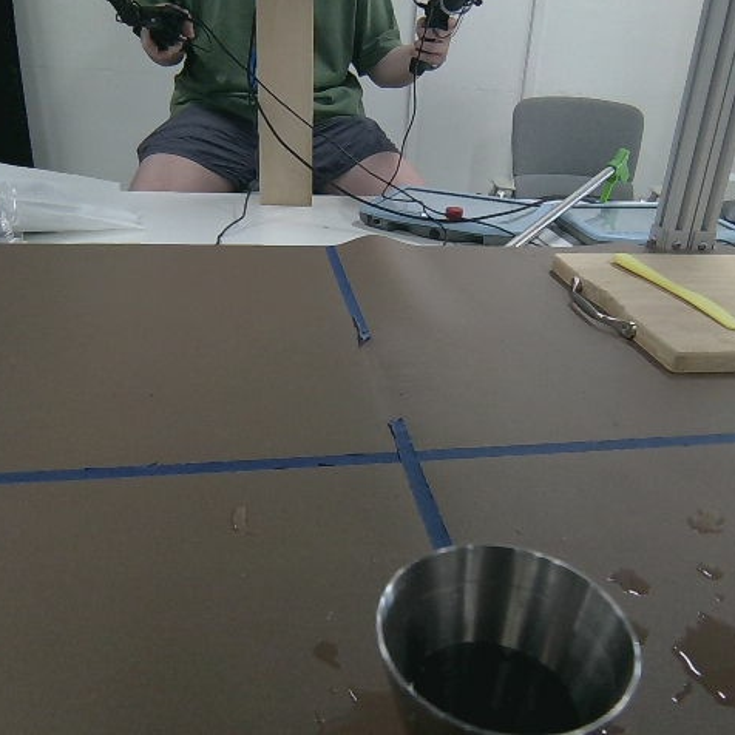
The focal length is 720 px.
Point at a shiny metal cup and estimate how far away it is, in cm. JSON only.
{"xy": [477, 607], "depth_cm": 17.9}
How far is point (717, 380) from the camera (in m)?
0.51
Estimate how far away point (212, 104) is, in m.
1.59
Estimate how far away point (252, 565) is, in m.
0.31
